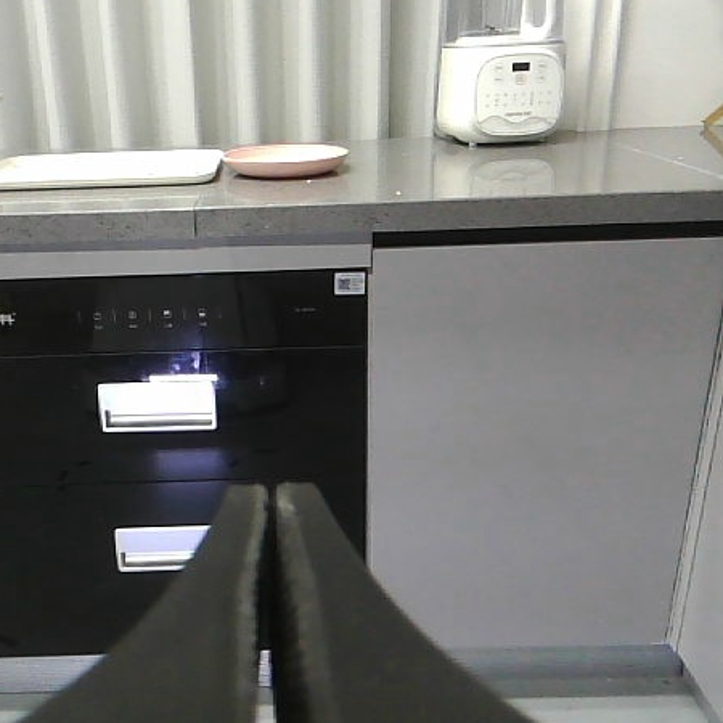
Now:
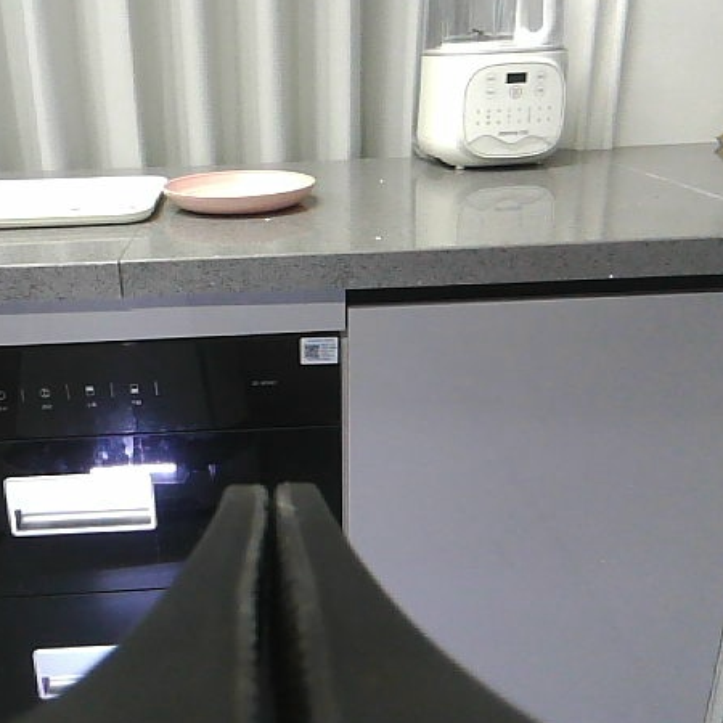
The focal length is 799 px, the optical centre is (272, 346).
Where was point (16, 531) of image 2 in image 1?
[106, 428]
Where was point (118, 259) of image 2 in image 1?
[193, 207]
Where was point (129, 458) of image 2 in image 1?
[196, 370]
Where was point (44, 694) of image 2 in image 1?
[121, 567]
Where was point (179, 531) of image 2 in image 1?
[235, 430]
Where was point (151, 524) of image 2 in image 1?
[213, 425]
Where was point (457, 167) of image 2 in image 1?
[470, 144]
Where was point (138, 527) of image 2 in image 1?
[203, 427]
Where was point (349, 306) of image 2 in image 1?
[375, 246]
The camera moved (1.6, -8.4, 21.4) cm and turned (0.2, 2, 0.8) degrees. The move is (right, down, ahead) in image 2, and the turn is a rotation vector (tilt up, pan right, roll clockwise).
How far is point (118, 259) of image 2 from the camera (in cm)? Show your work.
Match in image 1: (193, 207)
Lens distortion: small
With the camera's turn undone = (193, 207) rotated by (-0.2, -2, -0.8) degrees = (163, 211)
Parallax in y = 211 - 259 = -48 px
Pixels from centre = 211 - 346 = -135 px
Depth = (focal length · move down - pixels from centre · move ahead) / parallax = (799 · (-8.4) - (-135) · 21.4) / (-48) = (-6711.6 - (-2889)) / (-48) = -3822.6 / (-48) = 79.6 cm
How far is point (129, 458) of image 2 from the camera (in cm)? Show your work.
Match in image 1: (196, 370)
Lens distortion: small
With the camera's turn undone = (196, 370) rotated by (-0.2, -2, -0.8) degrees = (168, 374)
Parallax in y = 374 - 458 = -84 px
Pixels from centre = 374 - 346 = 28 px
Depth = (focal length · move down - pixels from centre · move ahead) / parallax = (799 · (-8.4) - 28 · 21.4) / (-84) = (-6711.6 - 599.2) / (-84) = -7310.8 / (-84) = 87.0 cm
